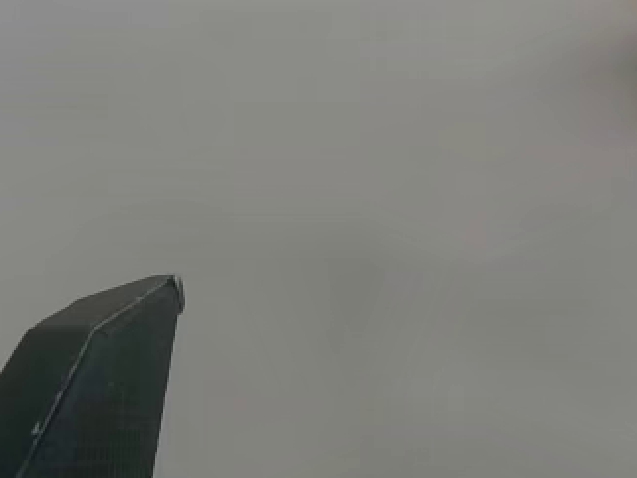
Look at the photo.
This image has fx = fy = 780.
camera-to-pixel column 596, row 73 minus camera-to-pixel column 10, row 443?
~11.1 cm.
Please give distance of pixel column 10, row 443 from pixel column 61, row 461.
~0.5 cm.
What's the z-distance of pixel column 61, row 461 from the camera?
~6.5 cm.
What is the depth value of pixel column 144, row 412?
~8.6 cm.
depth from camera for pixel column 30, row 368
~7.0 cm.
